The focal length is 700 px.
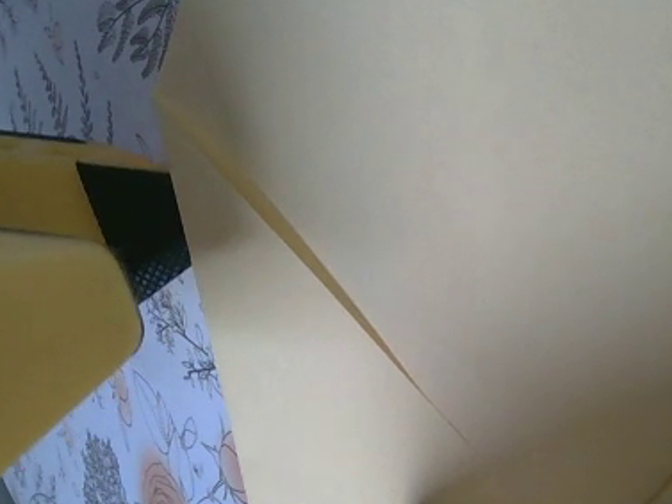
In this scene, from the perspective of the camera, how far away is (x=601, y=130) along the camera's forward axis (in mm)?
63

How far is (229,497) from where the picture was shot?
0.149m

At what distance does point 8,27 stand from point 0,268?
0.206 meters

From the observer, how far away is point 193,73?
0.406 ft

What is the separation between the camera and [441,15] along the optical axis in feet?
0.255

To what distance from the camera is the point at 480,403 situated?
0.259ft

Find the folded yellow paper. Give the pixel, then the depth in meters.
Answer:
(587, 136), 0.064 meters

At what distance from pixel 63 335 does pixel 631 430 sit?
64 mm

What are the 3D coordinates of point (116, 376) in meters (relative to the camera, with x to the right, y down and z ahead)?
(-0.063, 0.036, 0.204)

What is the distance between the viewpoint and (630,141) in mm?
61

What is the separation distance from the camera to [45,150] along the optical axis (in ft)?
0.459

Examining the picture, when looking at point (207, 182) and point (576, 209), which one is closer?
point (576, 209)

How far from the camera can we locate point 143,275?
0.138m

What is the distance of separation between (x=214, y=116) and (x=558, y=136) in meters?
0.068

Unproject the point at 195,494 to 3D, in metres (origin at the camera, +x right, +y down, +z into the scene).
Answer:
(-0.033, 0.058, 0.165)

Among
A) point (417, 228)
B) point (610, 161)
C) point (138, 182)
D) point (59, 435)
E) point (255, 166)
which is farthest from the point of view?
point (59, 435)

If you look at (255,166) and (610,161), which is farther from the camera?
(255,166)

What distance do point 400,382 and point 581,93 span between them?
4.4 centimetres
